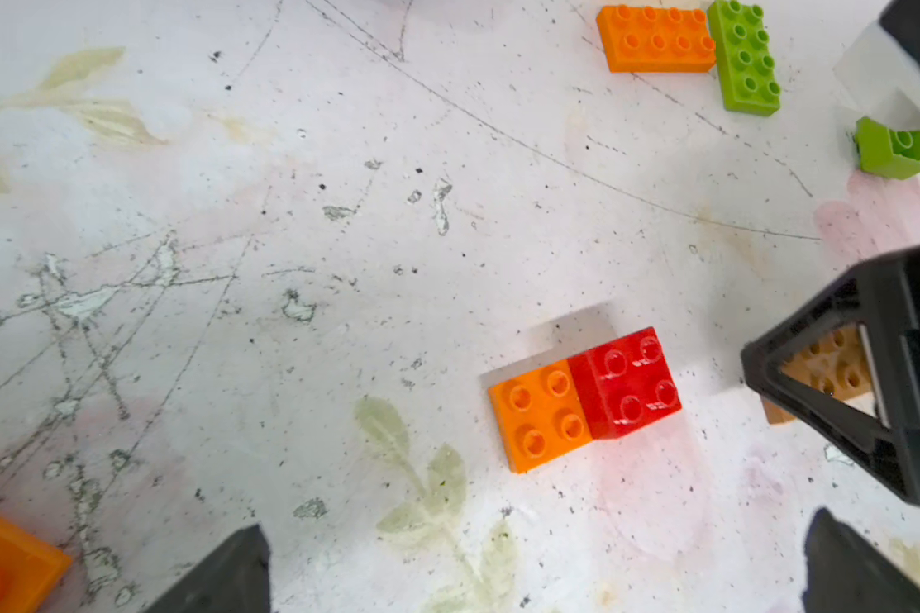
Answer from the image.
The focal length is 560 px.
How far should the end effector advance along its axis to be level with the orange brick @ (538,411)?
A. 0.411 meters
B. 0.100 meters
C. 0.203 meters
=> B
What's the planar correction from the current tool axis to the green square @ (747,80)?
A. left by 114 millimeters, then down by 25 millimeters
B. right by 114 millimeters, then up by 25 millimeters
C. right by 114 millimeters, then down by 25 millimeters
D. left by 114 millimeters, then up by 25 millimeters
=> B
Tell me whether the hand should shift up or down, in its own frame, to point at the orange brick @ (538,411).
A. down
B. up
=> A
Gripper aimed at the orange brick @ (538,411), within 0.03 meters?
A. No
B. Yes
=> A
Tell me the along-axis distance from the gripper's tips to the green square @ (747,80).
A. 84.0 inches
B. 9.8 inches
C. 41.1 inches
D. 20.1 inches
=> B
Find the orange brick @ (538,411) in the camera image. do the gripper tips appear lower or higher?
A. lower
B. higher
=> A
